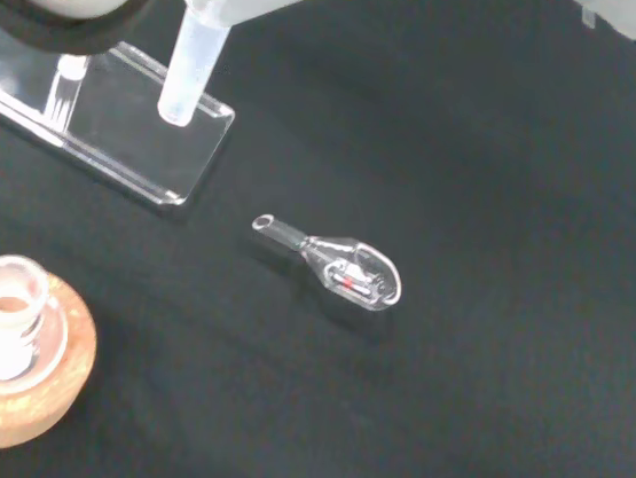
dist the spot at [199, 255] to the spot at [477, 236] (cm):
24.0
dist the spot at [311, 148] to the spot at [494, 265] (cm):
17.0
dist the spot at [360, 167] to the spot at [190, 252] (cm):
16.9
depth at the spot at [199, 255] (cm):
41.7
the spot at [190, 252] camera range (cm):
41.5
